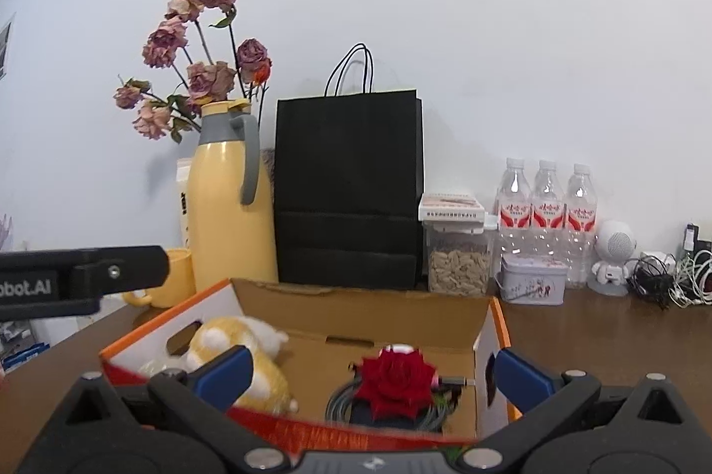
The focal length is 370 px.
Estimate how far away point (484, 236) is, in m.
0.545
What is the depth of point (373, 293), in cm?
41.5
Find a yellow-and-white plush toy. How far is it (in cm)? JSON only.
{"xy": [269, 393], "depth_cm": 27.0}
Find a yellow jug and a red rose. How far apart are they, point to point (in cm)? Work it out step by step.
Yellow jug: at (230, 215), depth ~ 49.8 cm
Red rose: at (398, 380), depth ~ 25.0 cm
Difference in the image plane ~ 26.6 cm
Depth difference = 49.8 - 25.0 = 24.8 cm
Distance = sqrt(difference in the image plane**2 + depth difference**2) = sqrt(26.6**2 + 24.8**2) = 36.4 cm
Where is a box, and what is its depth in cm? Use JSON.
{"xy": [333, 328], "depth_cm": 43.9}
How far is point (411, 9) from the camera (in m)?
0.585
